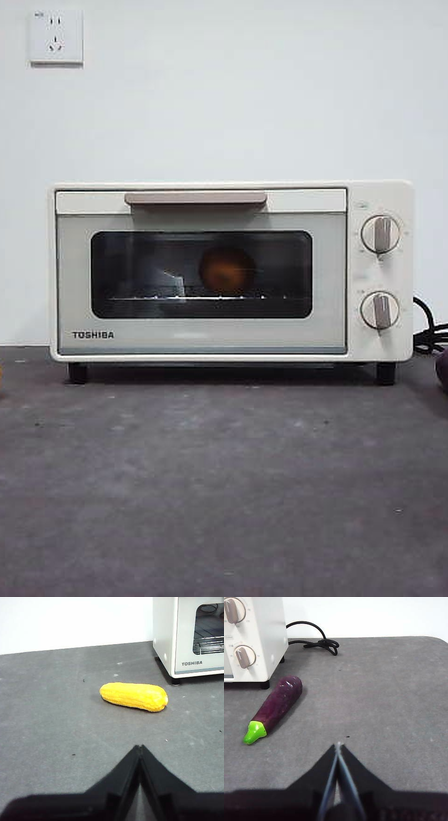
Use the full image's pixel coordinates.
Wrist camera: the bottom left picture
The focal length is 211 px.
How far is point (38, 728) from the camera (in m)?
0.347
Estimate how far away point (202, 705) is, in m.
0.381
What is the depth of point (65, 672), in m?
0.538
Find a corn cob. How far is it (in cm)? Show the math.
Pixel: (133, 696)
Endpoints: (132, 707), (135, 684)
Span in pixels = sqrt((135 - 132)**2 + (707 - 684)**2) = 23 px
Real span ~ 4.1 cm
Distance from the camera = focal length * real span / span in pixels = 211 * 4.1 / 23 = 37.6 cm
